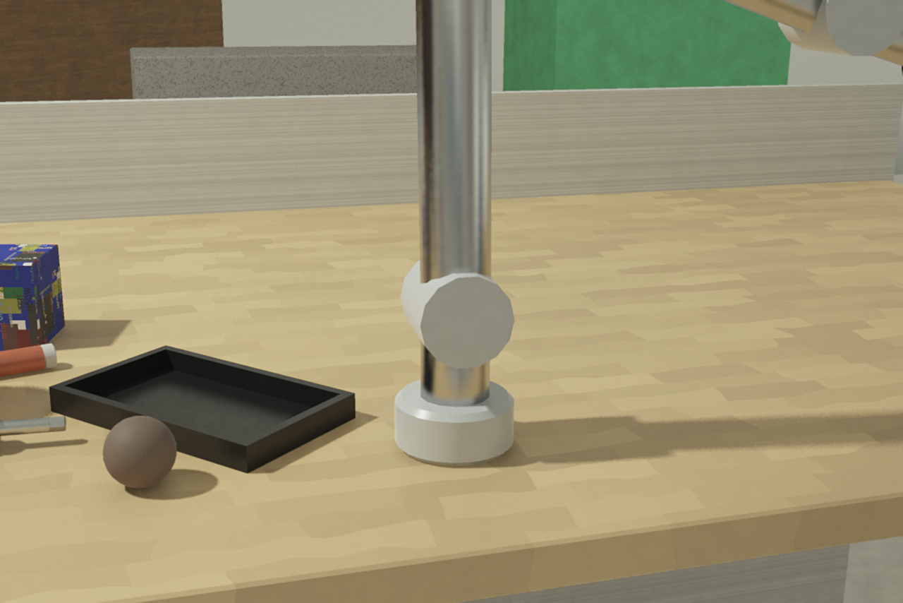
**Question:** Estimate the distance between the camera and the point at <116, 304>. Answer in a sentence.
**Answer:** Measured from the camera, the point at <116, 304> is 106.1 cm away.

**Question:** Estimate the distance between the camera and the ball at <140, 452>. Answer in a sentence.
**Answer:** Measured from the camera, the ball at <140, 452> is 67.4 cm away.

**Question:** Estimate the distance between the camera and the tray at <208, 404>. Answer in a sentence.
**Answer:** Measured from the camera, the tray at <208, 404> is 81.8 cm away.

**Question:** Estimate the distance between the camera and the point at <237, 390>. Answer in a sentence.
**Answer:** Measured from the camera, the point at <237, 390> is 84.5 cm away.

